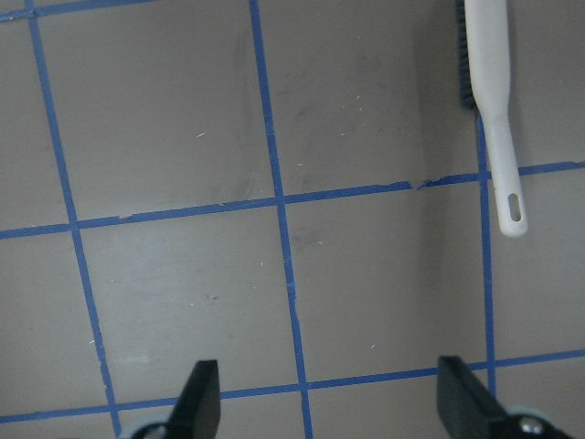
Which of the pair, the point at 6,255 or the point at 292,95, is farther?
the point at 6,255

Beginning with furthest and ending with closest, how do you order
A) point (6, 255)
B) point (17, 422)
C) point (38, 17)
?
1. point (17, 422)
2. point (6, 255)
3. point (38, 17)

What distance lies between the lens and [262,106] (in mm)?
472

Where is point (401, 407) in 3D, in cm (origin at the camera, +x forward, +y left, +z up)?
(54.0, -13.7, -23.7)

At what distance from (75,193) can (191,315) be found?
196mm

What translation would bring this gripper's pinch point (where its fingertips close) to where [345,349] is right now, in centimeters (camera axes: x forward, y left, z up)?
(36.4, -5.2, -10.1)

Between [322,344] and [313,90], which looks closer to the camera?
[313,90]

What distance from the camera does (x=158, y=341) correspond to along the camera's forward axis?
1.708 feet

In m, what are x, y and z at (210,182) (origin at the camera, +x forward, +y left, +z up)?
(0.487, 0.095, 0.044)

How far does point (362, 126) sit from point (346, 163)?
0.144 ft

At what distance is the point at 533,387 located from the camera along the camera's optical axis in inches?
21.11

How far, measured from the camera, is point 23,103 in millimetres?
469

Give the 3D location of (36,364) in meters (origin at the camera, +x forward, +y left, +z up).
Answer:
(0.525, 0.320, -0.178)

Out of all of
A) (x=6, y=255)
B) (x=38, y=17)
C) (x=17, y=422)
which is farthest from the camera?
(x=17, y=422)

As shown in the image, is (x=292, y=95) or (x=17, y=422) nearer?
(x=292, y=95)

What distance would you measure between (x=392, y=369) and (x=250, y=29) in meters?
0.433

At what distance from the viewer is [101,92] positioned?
46.8cm

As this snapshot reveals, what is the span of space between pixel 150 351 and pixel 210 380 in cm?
42.9

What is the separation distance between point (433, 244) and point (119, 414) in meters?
0.445

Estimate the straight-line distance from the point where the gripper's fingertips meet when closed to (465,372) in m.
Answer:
0.050

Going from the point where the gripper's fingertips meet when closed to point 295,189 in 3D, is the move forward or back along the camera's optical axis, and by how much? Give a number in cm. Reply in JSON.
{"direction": "forward", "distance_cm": 32.8}

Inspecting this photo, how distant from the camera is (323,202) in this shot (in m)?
0.492

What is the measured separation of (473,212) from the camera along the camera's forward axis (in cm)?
49.5

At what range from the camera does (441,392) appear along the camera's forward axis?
14.6 centimetres

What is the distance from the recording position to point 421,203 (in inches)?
19.39

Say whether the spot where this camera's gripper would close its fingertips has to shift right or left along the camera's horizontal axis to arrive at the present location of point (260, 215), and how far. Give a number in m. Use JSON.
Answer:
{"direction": "left", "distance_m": 0.051}

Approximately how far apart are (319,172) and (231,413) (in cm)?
32.4
